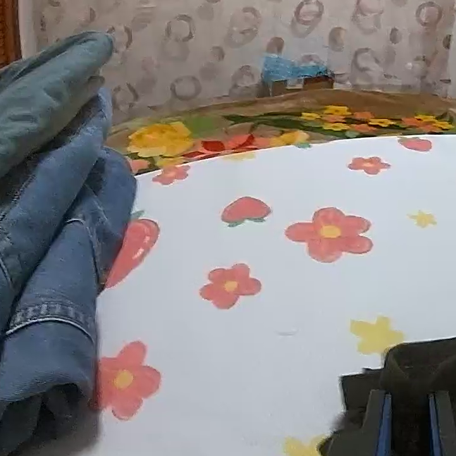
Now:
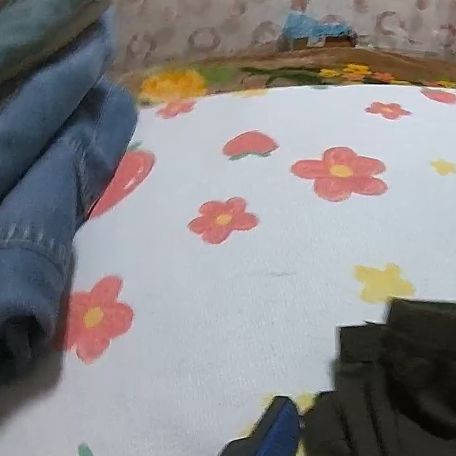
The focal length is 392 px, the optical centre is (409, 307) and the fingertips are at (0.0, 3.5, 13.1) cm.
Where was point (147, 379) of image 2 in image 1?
[180, 431]
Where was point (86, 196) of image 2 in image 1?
[101, 268]
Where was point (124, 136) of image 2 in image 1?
[127, 205]
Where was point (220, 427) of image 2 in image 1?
out of view
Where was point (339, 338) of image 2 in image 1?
[342, 387]
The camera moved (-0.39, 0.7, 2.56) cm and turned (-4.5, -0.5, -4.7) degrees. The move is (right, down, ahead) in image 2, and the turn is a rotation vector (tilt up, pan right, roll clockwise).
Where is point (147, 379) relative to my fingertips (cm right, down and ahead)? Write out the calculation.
Same point in image 1: (180, 431)
Lens distortion: too large to triangulate
Estimated depth: about 11.3 cm
Right of the camera: about -9.2 cm
Down from the camera: about 2.5 cm
From the fingertips = (right, down, depth) - fingertips = (-9.2, 2.5, 11.3) - (0.0, 3.5, 13.1) = (-9.2, -1.0, -1.8) cm
Would closing now pinch that exact spot? no
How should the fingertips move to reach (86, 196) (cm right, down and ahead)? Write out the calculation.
Same point in image 1: (101, 268)
Lens distortion: too large to triangulate
Estimated depth: about 14.5 cm
Right of the camera: about -16.8 cm
Down from the camera: about -5.8 cm
From the fingertips = (right, down, depth) - fingertips = (-16.8, -5.8, 14.5) - (0.0, 3.5, 13.1) = (-16.8, -9.3, 1.4) cm
Would closing now pinch that exact spot? no
